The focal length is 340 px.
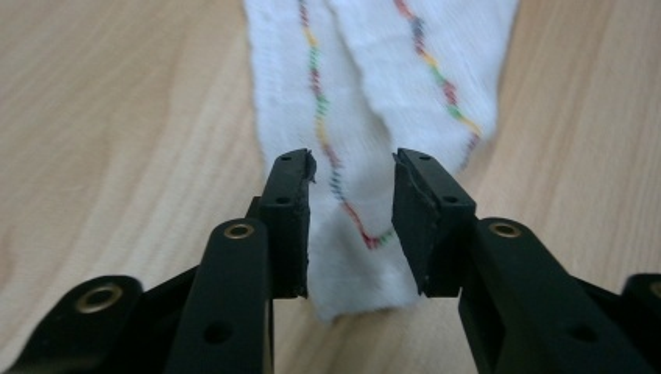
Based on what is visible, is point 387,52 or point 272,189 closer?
point 272,189

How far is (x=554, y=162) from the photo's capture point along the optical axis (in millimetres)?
141

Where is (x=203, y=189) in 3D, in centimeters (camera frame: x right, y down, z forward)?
(-4.9, 0.1, 13.2)

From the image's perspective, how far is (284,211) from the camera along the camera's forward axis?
78 millimetres

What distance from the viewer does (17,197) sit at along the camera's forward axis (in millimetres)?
129

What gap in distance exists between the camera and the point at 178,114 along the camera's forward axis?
5.66 inches

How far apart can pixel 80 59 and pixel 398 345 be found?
0.181 meters

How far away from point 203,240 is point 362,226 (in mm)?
60

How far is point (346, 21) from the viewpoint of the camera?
16.4 centimetres

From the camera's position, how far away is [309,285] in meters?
0.121

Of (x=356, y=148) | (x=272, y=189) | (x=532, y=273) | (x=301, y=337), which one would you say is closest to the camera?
(x=532, y=273)

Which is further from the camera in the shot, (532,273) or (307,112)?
(307,112)

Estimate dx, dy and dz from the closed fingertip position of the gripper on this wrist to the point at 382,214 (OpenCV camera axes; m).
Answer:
(0.010, 0.004, 0.017)

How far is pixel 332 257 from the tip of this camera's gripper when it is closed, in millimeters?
25

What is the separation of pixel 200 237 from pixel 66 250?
0.048 m

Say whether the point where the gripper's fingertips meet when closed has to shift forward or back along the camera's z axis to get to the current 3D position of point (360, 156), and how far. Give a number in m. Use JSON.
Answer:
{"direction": "forward", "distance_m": 0.026}

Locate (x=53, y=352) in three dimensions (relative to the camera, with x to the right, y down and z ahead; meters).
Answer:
(-0.039, 0.024, 0.048)

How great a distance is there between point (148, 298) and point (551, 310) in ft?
0.230

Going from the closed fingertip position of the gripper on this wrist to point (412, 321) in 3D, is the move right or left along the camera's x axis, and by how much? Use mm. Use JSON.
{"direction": "right", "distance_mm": 18}

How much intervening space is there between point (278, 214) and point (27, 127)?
13.3cm

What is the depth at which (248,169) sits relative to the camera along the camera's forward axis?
0.445 ft

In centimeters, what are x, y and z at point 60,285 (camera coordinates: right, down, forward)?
(-9.5, 3.5, 11.8)

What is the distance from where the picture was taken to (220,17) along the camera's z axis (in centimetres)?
16.4

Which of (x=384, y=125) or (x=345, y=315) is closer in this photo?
(x=345, y=315)

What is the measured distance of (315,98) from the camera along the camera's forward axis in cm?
14.8

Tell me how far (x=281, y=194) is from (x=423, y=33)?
0.405 ft

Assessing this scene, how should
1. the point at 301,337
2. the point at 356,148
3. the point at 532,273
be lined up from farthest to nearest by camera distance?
the point at 356,148 > the point at 301,337 > the point at 532,273
